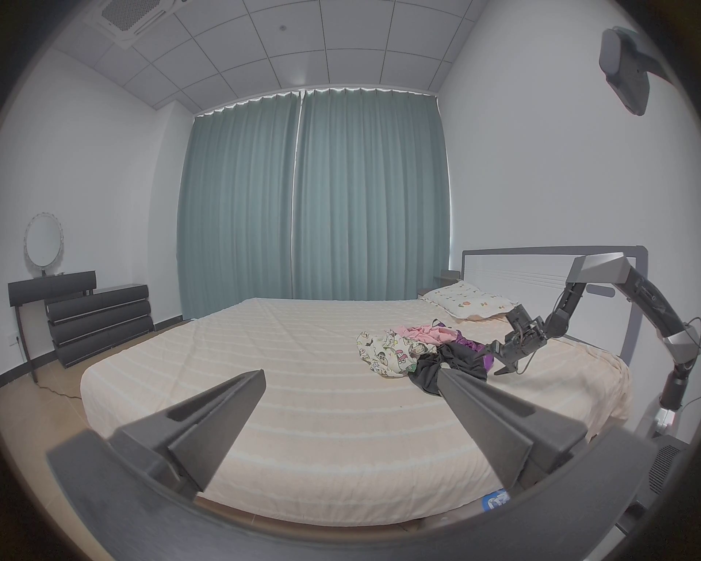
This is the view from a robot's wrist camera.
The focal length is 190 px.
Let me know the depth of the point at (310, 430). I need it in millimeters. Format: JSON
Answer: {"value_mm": 336}
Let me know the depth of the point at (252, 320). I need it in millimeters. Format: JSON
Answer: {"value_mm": 1030}
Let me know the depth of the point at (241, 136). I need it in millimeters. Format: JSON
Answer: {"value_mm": 1775}
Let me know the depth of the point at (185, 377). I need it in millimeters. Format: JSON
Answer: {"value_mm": 436}
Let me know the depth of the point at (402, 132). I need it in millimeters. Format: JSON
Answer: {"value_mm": 1784}
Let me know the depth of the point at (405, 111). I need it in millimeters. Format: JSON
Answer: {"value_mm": 1747}
